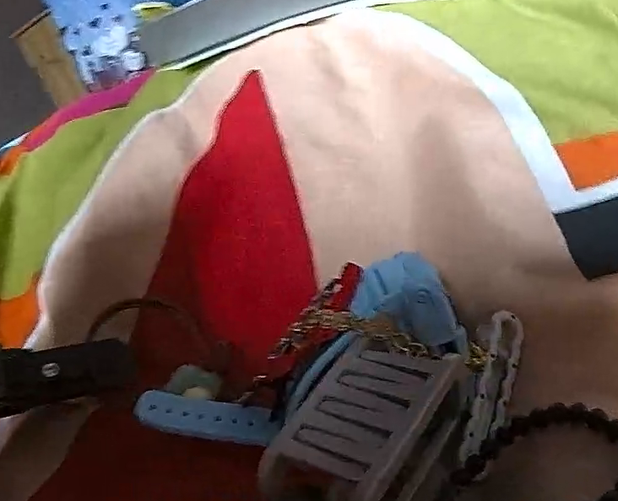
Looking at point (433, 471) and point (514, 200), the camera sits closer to point (433, 471).
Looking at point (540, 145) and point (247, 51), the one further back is point (247, 51).
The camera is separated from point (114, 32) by 1190 millimeters.
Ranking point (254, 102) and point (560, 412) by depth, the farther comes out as point (254, 102).
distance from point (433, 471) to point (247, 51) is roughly 266 millimeters
